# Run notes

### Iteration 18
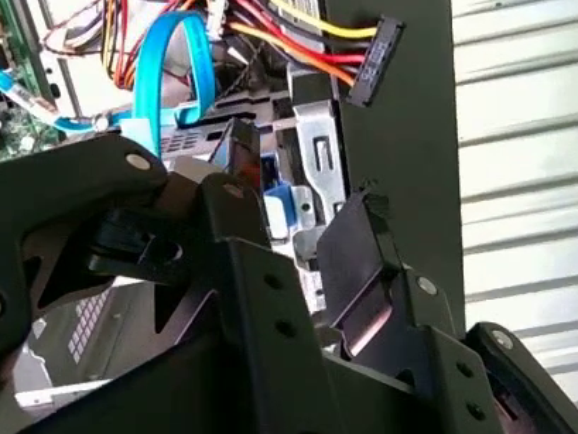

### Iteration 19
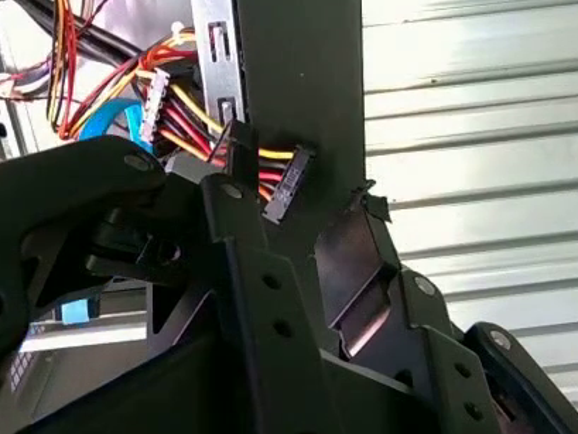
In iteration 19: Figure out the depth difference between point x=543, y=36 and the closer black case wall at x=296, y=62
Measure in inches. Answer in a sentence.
The distance from the camera to point x=543, y=36 exceeds that to the black case wall at x=296, y=62 by 7.0 inches.
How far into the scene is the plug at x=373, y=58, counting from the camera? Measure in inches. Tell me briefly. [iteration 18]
The depth at the plug at x=373, y=58 is 6.1 inches.
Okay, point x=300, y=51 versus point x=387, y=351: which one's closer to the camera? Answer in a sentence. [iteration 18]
For point x=300, y=51 versus point x=387, y=351, closer to the camera is point x=387, y=351.
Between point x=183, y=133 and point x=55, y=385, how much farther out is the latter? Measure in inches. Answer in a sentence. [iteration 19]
The depth gap between point x=183, y=133 and the farther point x=55, y=385 is 4.4 inches.
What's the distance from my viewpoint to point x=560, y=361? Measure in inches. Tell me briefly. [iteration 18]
Point x=560, y=361 has a depth from the camera of 17.2 inches.
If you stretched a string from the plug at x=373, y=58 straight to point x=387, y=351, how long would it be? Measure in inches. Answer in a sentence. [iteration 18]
The vector from the plug at x=373, y=58 to point x=387, y=351 has a length of 3.2 inches.
